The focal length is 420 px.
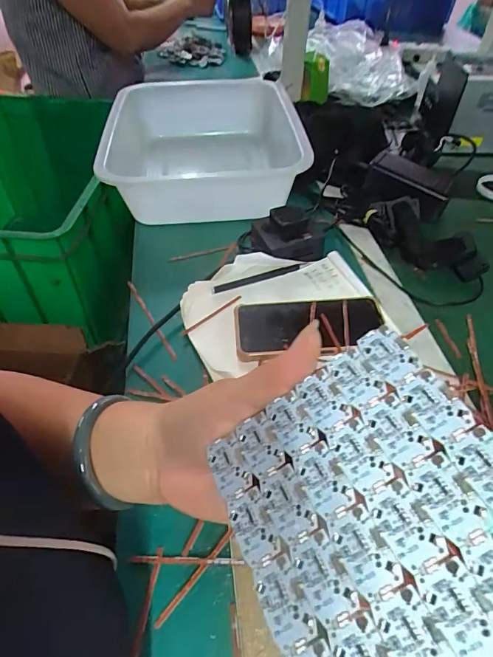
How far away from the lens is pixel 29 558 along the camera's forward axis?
0.410m

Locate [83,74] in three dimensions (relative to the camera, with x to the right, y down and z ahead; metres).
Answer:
(-0.472, -0.738, 1.228)

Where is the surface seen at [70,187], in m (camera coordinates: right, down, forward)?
(-0.521, -0.418, 1.253)

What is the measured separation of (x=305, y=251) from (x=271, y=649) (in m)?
0.407

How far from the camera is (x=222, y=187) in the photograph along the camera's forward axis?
56.7 cm

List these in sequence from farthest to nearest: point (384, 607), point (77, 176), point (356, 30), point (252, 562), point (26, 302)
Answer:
point (77, 176), point (356, 30), point (26, 302), point (252, 562), point (384, 607)

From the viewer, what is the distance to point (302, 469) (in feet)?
0.593

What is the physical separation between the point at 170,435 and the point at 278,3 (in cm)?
164.1

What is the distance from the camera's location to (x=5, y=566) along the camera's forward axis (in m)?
0.404

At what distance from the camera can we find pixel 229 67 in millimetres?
1247

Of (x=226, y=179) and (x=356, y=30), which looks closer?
(x=226, y=179)

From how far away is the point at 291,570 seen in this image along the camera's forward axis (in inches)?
6.39

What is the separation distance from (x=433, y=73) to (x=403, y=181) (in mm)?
393

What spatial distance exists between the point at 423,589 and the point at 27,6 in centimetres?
150.5

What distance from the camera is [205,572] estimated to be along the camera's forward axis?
31.4 centimetres

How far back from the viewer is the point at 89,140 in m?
1.101

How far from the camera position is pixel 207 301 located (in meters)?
0.494

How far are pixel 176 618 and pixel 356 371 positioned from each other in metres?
0.231

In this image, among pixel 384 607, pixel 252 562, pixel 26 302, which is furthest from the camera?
pixel 26 302

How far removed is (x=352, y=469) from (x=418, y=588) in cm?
4.4

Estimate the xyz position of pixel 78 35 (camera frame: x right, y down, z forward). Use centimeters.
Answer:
(-44.9, -78.3, 113.2)

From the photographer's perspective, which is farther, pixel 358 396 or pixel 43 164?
pixel 43 164

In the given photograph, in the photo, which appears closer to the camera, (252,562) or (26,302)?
(252,562)
